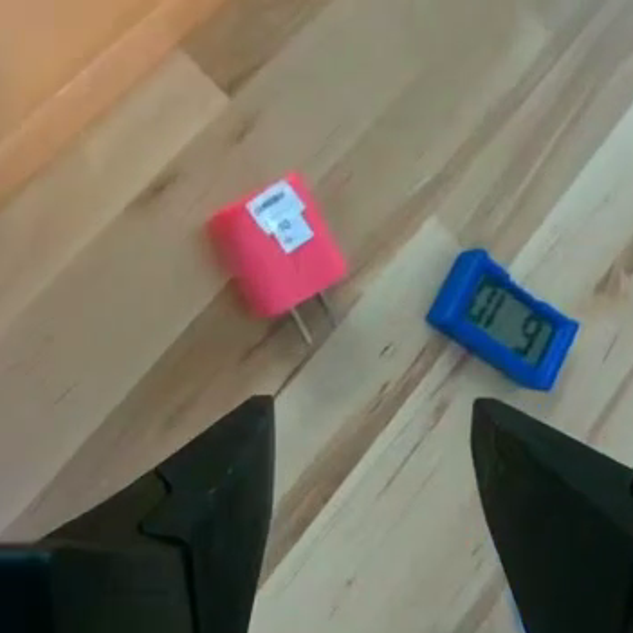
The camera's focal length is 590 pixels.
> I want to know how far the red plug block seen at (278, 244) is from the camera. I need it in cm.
Depth: 18.8 centimeters.
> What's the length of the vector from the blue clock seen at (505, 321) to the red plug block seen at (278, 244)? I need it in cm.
I get 11.2 centimeters.
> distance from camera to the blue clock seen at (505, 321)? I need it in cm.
It's roughly 24.8 centimeters from the lens.
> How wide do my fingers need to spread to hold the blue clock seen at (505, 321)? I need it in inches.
About 1.4 inches, judging by the image.
